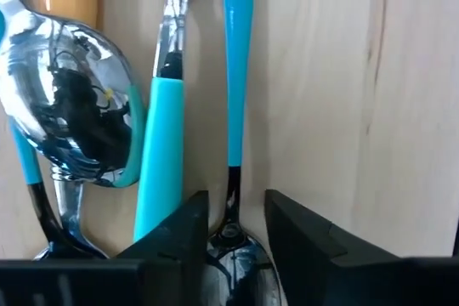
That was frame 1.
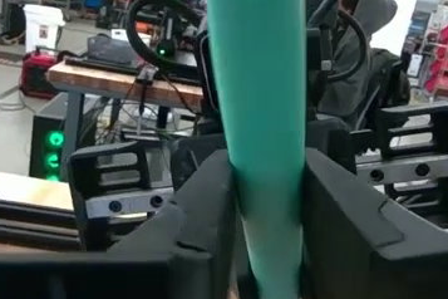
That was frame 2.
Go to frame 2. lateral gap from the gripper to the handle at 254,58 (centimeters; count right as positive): -0.5
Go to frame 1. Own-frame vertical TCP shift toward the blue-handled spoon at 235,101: up
